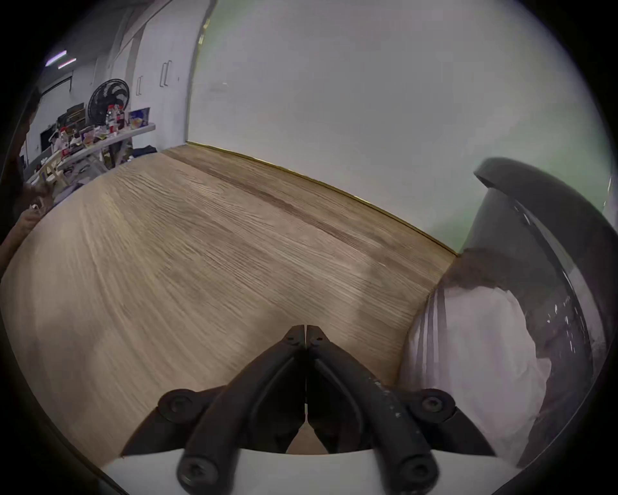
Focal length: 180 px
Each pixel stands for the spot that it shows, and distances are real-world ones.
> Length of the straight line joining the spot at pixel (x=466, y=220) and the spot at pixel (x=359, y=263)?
239 mm.
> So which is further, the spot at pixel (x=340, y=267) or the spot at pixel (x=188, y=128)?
The spot at pixel (x=188, y=128).
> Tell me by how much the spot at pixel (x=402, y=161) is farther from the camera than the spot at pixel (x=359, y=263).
48 mm.
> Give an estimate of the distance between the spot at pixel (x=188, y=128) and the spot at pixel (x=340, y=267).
513 mm.
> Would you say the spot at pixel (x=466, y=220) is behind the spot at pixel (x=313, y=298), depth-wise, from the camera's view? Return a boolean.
True
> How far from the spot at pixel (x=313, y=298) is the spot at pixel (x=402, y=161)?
250 mm.
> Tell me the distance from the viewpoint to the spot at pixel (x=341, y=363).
67 mm.
